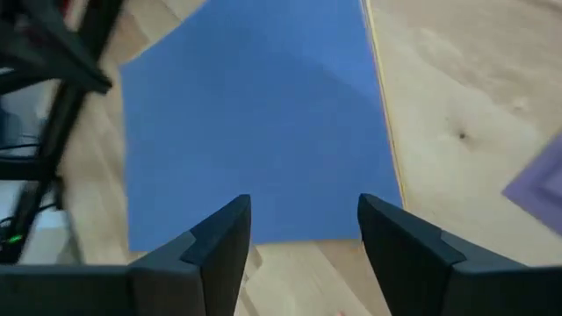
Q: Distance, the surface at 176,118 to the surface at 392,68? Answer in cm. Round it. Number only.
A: 22
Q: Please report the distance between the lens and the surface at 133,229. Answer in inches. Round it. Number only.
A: 13
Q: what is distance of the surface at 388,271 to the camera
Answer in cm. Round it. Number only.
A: 8
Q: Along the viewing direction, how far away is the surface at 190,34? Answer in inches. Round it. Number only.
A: 12
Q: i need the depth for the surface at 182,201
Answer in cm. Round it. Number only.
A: 28
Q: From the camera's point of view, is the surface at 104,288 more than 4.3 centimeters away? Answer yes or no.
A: no
